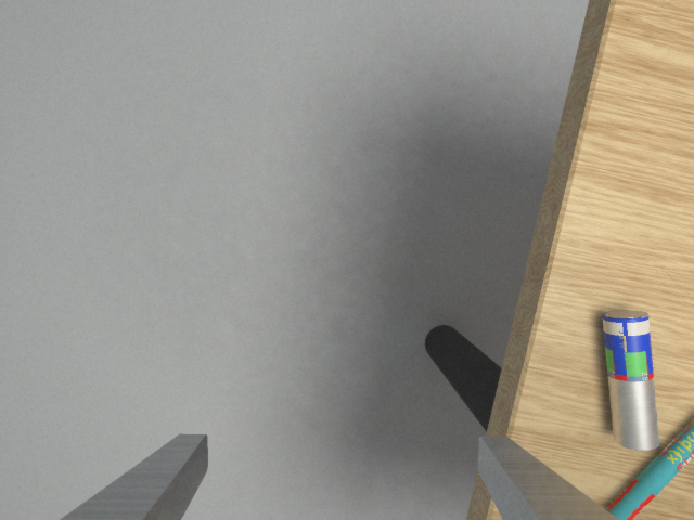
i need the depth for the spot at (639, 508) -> 24.8 cm.
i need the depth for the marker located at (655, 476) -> 24.8 cm.
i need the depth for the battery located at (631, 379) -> 23.4 cm.
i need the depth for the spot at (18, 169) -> 105.1 cm.
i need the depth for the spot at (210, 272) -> 108.0 cm.
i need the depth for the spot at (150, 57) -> 104.2 cm.
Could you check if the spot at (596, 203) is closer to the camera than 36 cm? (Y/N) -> Y.
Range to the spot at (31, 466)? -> 110.0 cm.
